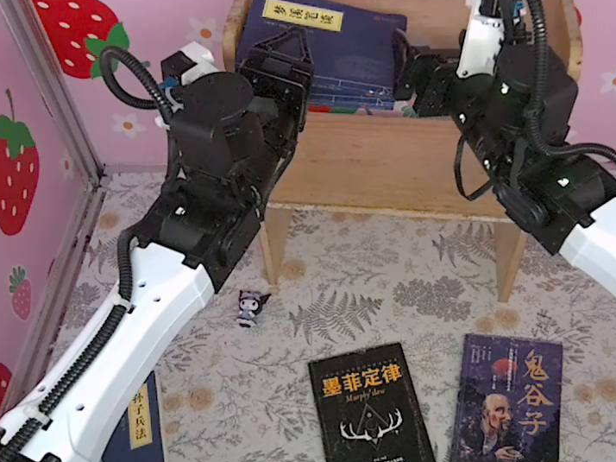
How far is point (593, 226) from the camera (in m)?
0.53
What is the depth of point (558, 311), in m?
1.04
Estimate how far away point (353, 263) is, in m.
1.10
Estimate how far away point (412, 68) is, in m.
0.63
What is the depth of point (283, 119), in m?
0.61
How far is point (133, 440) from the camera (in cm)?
88.4
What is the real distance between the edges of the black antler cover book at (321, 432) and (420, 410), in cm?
14.5
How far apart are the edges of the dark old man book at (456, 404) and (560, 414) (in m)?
0.15
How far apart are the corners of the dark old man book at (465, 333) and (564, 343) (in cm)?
14.8
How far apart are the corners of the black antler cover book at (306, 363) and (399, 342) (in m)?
0.14
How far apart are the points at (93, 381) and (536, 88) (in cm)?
39.8
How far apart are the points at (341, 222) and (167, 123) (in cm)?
66.8
